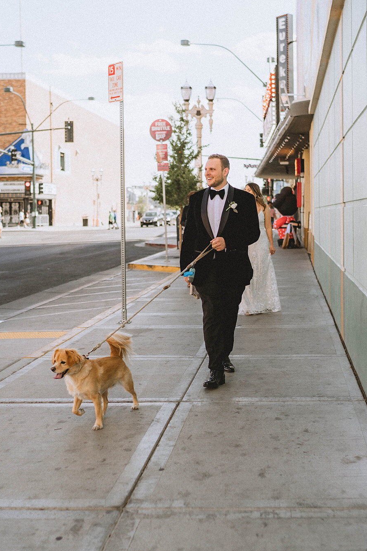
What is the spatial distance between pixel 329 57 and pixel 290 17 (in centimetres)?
1264

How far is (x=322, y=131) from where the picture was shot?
11192mm

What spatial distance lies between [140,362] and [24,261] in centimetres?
1565

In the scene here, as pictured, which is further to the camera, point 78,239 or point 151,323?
point 78,239

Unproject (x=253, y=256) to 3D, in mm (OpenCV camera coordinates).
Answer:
(997, -269, 9155)

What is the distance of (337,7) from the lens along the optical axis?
24.1 feet

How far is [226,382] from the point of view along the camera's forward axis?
559 cm

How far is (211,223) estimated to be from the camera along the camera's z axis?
557 cm

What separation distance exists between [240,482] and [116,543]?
2.84 ft

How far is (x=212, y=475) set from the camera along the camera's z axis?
3635 millimetres

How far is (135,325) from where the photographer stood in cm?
849

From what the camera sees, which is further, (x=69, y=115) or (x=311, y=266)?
(x=69, y=115)

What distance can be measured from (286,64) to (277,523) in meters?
19.3

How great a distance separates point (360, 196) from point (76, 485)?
321cm

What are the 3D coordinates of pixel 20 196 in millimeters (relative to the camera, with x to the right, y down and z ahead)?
(-15258, -7404, 60248)

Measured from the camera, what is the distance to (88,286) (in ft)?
47.6

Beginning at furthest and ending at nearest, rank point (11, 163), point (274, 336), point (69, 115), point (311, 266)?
1. point (69, 115)
2. point (11, 163)
3. point (311, 266)
4. point (274, 336)

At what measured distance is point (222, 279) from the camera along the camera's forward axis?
5.58 m

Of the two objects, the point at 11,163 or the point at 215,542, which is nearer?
the point at 215,542

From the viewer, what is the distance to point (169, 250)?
24.2 metres

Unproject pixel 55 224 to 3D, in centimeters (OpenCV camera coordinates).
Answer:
(-1337, -538, 6758)

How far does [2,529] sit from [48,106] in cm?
6757

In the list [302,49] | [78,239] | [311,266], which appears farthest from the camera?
[78,239]
